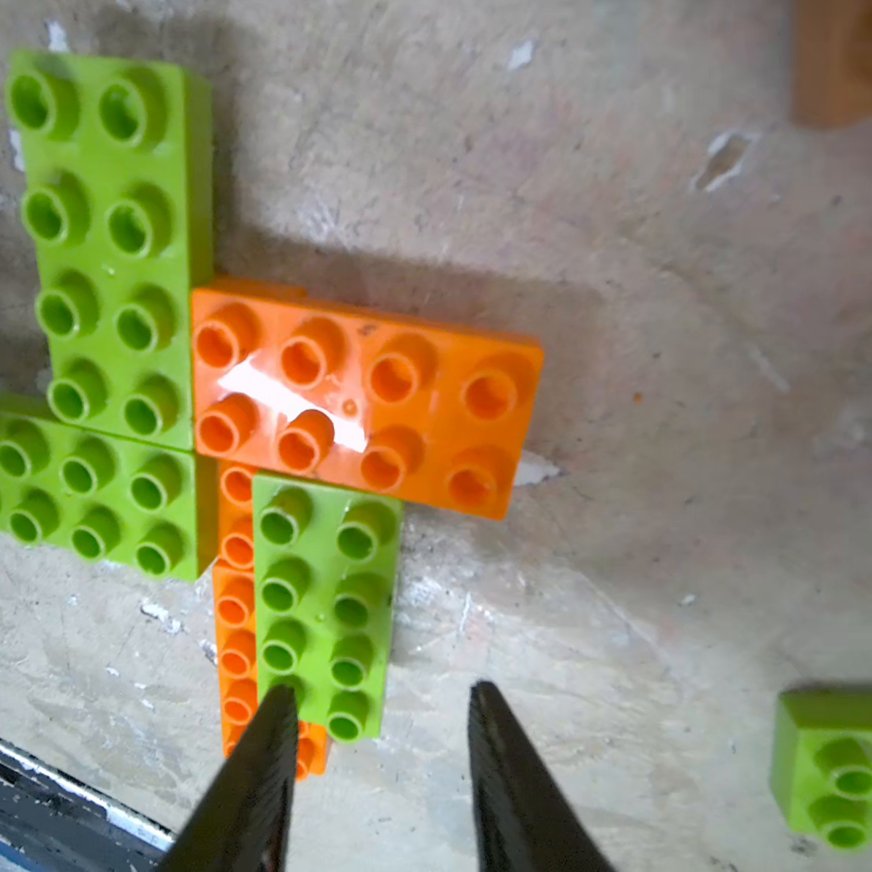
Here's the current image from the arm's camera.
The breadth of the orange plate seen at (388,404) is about 3.1 cm.
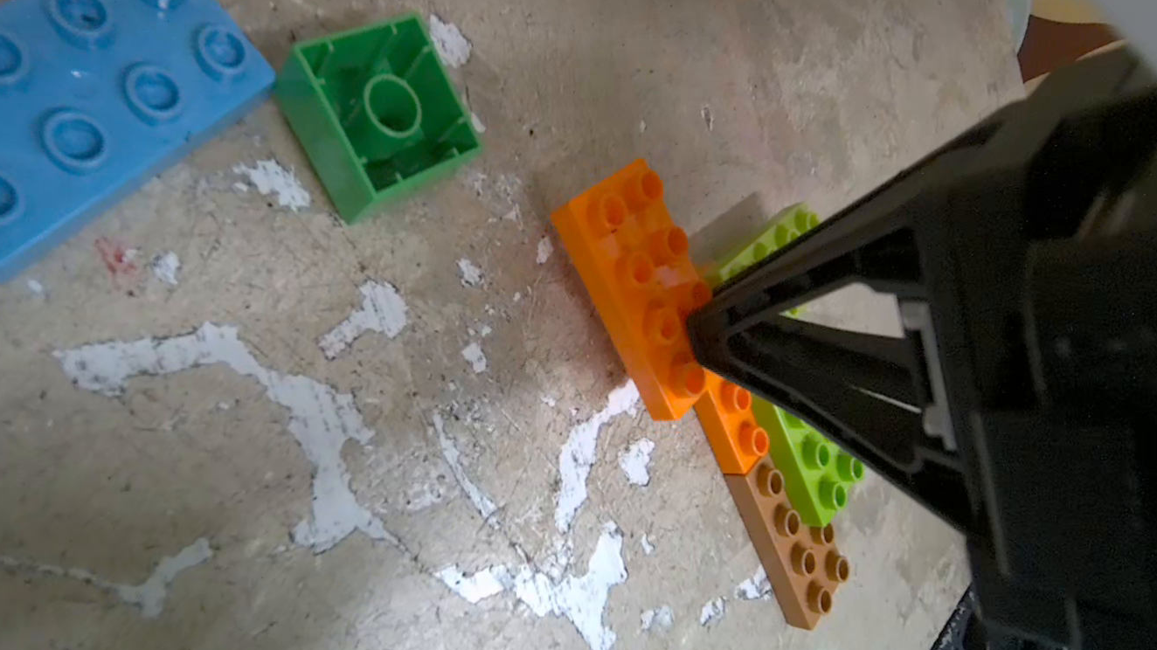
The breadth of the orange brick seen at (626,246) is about 3.0 cm.
